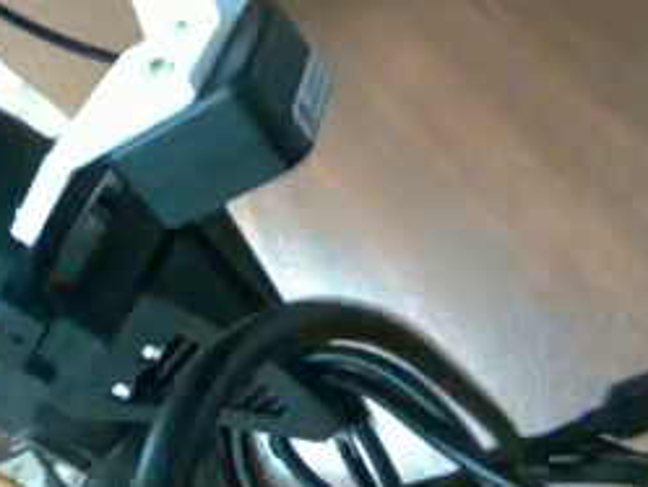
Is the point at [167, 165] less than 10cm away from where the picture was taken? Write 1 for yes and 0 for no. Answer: 0
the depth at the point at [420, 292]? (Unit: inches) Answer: 21.8
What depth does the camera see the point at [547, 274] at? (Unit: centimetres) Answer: 50.2
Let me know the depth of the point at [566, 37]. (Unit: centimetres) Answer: 60.1
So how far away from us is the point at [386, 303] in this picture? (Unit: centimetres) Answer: 56.4
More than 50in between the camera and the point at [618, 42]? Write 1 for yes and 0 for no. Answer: 0
